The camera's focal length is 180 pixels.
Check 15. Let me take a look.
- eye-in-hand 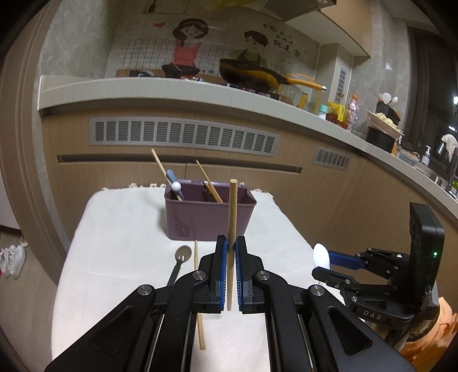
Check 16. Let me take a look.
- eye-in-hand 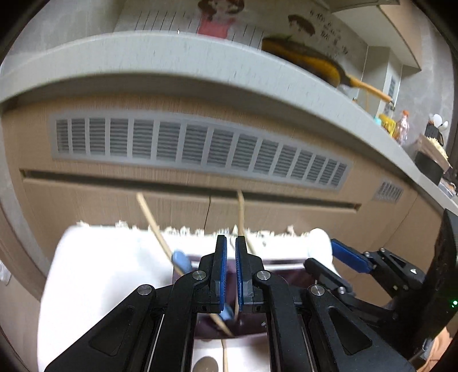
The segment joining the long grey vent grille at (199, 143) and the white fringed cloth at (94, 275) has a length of 26.9 centimeters.
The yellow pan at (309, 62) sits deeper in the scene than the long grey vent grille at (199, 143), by 10.9 centimeters.
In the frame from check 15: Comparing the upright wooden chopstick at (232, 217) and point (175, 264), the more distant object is point (175, 264).
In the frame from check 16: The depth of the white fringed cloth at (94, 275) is 19.7 centimeters.
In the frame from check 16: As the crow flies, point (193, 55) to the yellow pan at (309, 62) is 38.2 centimeters.
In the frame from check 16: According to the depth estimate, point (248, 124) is 23.7 centimeters from the camera.
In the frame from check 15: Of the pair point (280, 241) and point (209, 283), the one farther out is point (280, 241).
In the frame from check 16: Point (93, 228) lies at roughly 26.5 centimeters from the camera.
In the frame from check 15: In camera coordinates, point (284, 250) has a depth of 40.6 centimeters.
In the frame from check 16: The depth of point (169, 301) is 6.0 centimeters.
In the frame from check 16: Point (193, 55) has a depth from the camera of 15.1 centimeters.
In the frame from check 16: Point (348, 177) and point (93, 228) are 55.9 centimeters apart.
